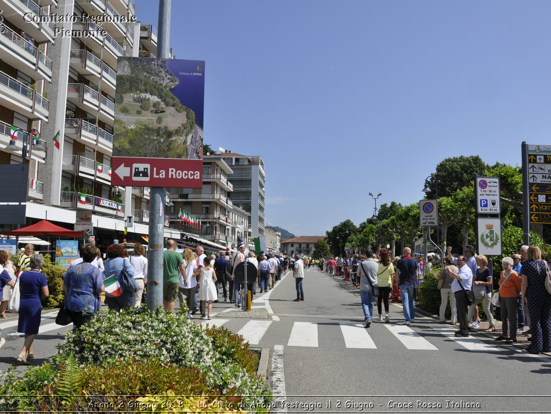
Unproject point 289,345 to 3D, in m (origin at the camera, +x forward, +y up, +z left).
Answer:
(8.44, -2.51, -0.25)

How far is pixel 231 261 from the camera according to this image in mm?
17881

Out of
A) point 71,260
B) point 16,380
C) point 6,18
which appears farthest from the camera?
point 6,18

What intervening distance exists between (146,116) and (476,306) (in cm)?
897

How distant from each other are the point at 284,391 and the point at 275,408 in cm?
99

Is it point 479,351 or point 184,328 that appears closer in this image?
point 184,328

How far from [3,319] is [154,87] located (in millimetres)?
8383

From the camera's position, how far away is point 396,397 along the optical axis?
5.27 m

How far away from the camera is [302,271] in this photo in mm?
18513

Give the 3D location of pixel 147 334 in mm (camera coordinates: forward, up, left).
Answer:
(4368, -1188, 1198)

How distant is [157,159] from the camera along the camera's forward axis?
19.3 ft

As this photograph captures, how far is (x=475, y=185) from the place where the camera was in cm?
1275

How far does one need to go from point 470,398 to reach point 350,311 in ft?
31.6

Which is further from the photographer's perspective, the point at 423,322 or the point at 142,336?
the point at 423,322

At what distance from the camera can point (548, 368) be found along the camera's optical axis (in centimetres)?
692

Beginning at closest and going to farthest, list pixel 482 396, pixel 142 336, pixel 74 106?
pixel 142 336
pixel 482 396
pixel 74 106

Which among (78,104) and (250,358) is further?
(78,104)

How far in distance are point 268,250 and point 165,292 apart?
67.6m

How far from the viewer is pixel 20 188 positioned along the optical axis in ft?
47.1

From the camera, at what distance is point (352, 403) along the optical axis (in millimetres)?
4977

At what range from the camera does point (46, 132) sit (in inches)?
1195

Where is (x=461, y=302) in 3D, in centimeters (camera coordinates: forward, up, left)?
(1011, -209, -407)

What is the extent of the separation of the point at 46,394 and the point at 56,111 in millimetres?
31381
